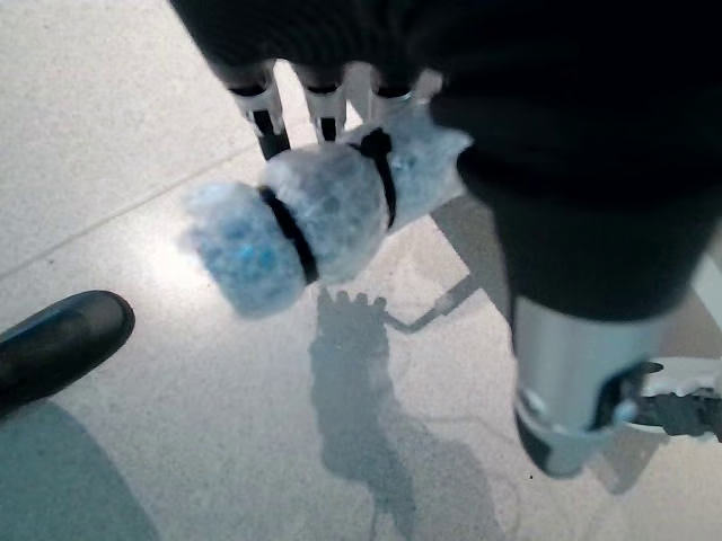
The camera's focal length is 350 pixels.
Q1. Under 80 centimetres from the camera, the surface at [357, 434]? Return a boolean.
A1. True

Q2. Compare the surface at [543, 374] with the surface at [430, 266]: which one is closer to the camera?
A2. surface at [543, 374]

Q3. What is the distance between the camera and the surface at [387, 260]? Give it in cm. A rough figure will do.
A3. 45

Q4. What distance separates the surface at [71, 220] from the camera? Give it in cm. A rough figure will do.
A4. 38

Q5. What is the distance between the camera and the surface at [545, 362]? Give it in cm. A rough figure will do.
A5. 12

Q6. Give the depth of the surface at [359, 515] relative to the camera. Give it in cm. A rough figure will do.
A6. 39

